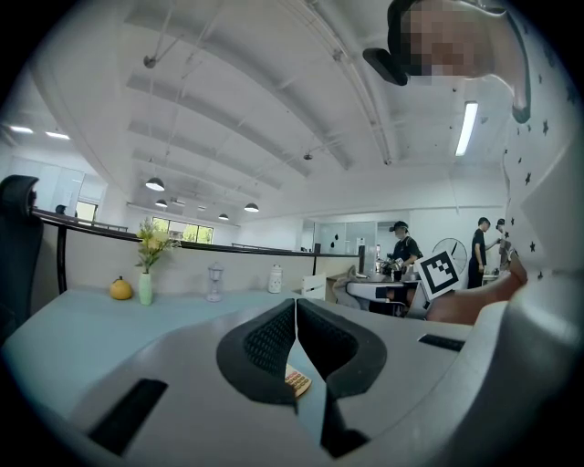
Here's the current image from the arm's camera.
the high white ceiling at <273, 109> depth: 2.2 m
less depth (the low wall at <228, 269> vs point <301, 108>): the low wall at <228, 269>
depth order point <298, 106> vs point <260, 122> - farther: point <260, 122>
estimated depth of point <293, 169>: 4.2 m
